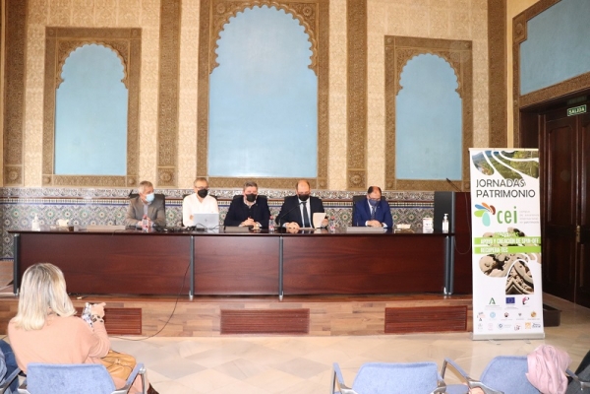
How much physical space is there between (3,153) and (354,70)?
17.3ft

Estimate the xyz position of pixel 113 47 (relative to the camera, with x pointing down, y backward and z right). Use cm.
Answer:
(-219, -691, -267)

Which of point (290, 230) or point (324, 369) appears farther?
point (290, 230)

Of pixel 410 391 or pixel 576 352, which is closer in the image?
pixel 410 391

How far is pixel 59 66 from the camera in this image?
6.86 m

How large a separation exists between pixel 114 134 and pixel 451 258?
4966 millimetres

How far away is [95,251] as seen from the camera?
457cm

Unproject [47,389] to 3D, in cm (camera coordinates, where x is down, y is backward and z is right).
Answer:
(81, -197, -104)

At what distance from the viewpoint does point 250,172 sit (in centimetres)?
700

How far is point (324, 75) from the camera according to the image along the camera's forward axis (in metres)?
7.10

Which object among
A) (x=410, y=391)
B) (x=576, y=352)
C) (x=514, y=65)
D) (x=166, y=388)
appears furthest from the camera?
(x=514, y=65)

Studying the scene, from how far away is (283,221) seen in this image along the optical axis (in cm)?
594

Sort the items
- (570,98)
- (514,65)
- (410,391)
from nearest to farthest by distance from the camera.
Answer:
1. (410,391)
2. (570,98)
3. (514,65)

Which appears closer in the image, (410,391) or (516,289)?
(410,391)

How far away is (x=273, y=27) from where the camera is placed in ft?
23.2

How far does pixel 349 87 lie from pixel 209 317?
417 cm

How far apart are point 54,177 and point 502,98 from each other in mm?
6842

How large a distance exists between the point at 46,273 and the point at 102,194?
16.1 ft

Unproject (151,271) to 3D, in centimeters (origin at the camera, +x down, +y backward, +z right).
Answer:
(72, -459, -140)

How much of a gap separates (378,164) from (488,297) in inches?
120

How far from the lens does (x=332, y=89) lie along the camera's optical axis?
279 inches

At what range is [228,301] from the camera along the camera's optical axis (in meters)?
4.48

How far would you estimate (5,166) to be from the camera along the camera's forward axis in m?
6.77
